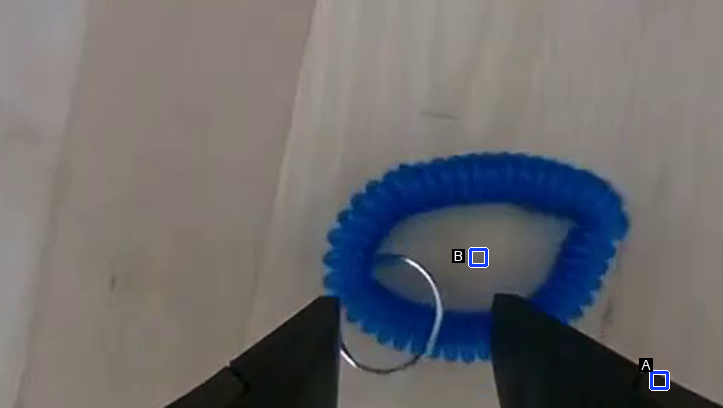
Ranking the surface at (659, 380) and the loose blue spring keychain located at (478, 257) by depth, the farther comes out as the loose blue spring keychain located at (478, 257).
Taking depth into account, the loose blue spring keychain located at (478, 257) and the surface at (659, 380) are 2.0 in apart.
